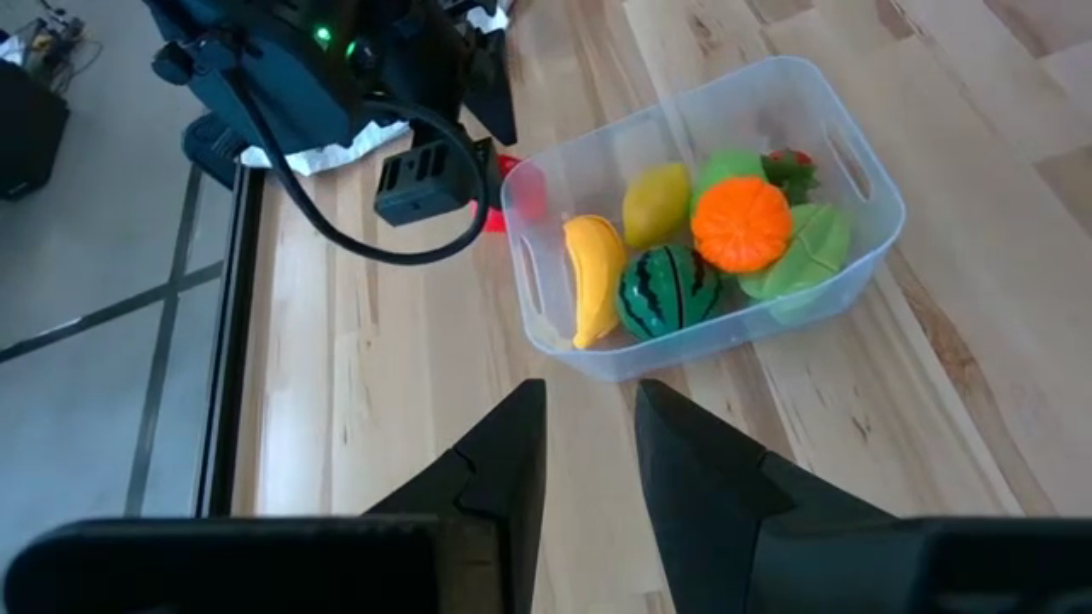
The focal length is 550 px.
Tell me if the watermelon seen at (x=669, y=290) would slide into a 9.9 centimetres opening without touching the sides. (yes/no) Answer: Yes.
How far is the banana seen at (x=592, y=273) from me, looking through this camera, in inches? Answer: 13.6 inches.
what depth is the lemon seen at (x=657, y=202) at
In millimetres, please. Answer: 353 millimetres.
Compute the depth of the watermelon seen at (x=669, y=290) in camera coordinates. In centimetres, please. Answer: 31.7 centimetres.
